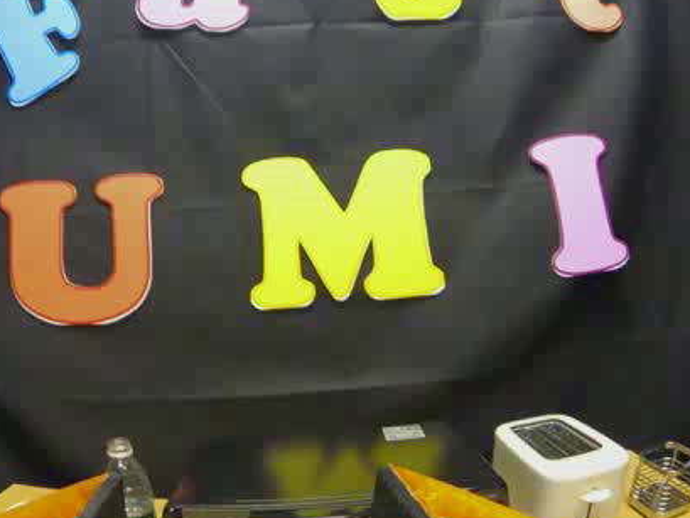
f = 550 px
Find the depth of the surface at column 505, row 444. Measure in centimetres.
~57.7 cm
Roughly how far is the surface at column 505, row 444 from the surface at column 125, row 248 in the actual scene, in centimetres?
~67.2 cm
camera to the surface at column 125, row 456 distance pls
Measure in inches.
~21.3 in
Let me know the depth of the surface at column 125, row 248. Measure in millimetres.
~847 mm
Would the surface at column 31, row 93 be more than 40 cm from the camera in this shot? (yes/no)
Yes
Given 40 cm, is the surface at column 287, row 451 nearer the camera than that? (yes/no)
No
